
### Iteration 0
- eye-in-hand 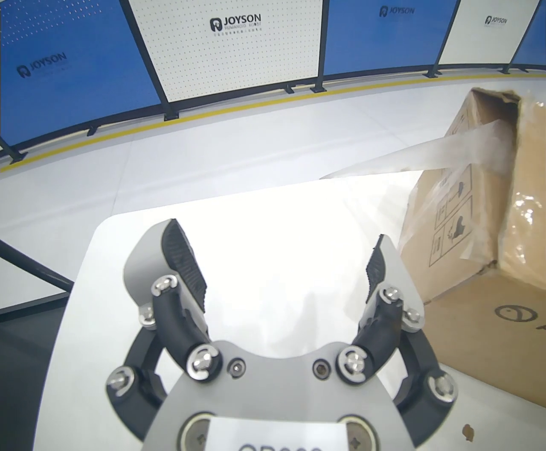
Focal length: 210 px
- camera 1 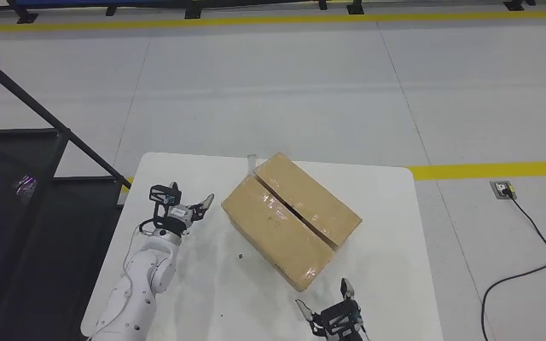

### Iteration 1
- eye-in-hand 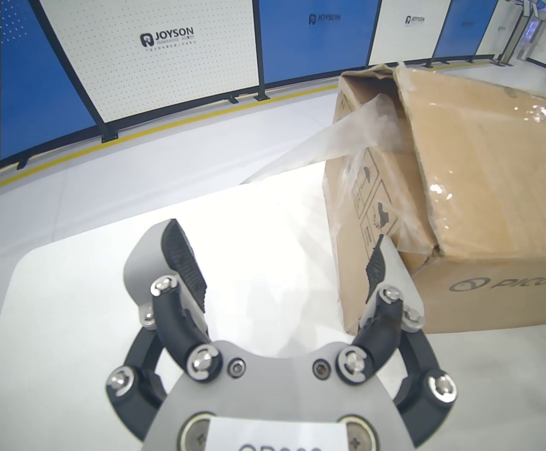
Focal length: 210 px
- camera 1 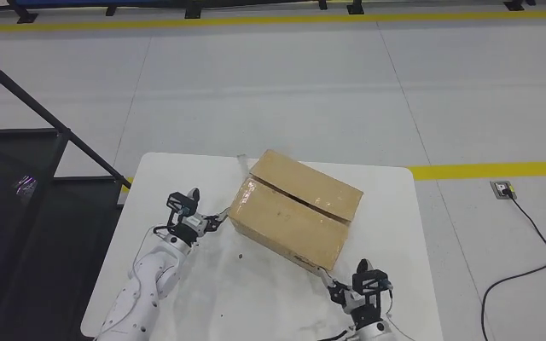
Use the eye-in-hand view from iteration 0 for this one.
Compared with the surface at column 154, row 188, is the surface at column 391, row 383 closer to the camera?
Yep
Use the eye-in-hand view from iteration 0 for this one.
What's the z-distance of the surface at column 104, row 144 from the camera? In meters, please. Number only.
1.63
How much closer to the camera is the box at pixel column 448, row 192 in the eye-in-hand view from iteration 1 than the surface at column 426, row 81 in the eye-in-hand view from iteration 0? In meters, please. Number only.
1.97
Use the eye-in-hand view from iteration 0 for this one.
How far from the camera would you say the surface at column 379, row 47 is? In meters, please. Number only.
1.87
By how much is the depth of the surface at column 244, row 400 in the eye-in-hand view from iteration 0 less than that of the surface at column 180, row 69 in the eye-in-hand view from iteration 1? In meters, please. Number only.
1.59
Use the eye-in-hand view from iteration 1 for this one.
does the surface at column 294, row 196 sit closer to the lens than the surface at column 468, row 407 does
Nope
